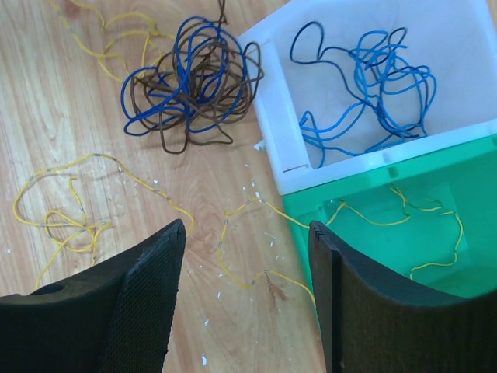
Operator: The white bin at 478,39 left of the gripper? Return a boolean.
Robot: False
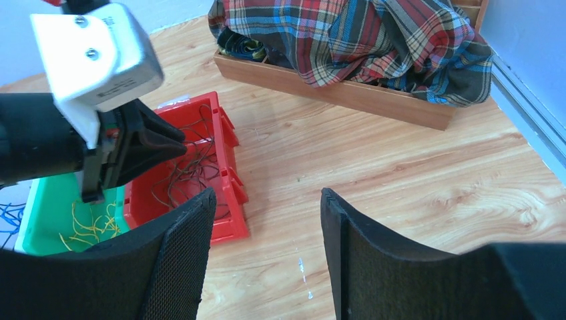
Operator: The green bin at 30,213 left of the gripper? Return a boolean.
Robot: True
